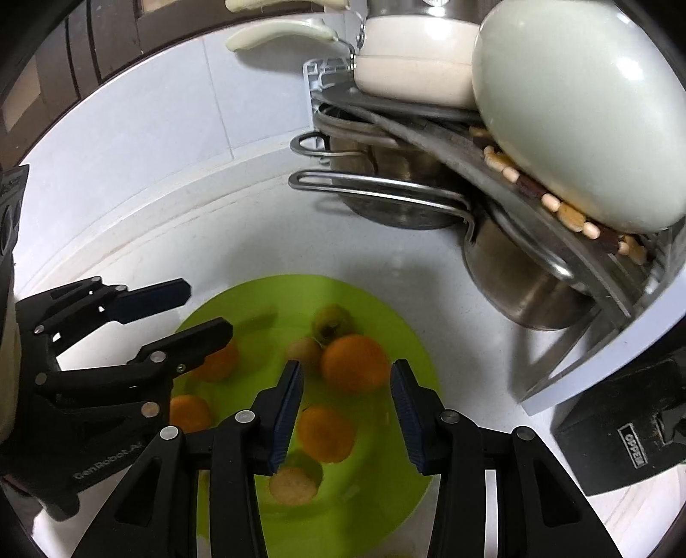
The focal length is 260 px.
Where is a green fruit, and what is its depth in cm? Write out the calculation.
Position in the image: (332, 322)
Endpoints: (312, 332), (349, 315)
Size in pixels = sqrt((349 - 312)**2 + (332 - 315)**2) = 41 px
Actual size ~ 3.1 cm
Distance = focal length * actual size / size in pixels = 260 * 3.1 / 41 = 19.7 cm
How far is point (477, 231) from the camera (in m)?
0.200
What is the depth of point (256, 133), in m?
0.309
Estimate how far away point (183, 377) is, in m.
0.174
